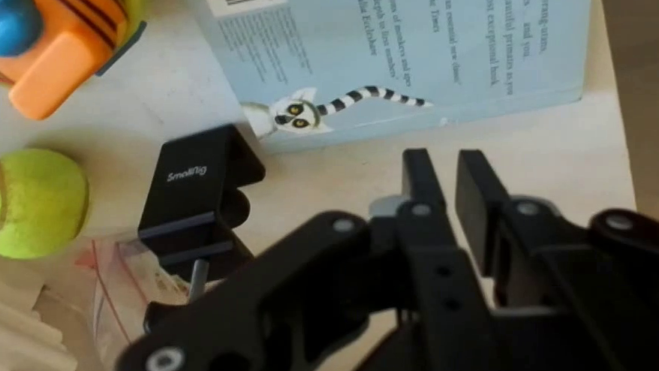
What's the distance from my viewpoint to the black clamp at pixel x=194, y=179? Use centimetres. 30.9cm or so.
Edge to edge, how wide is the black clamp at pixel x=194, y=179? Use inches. 2.3in, roughly.
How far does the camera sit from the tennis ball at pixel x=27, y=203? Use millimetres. Its depth is about 309mm.
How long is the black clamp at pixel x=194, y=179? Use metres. That's around 0.089m.
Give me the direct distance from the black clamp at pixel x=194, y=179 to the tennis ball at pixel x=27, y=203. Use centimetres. approx 9.4cm
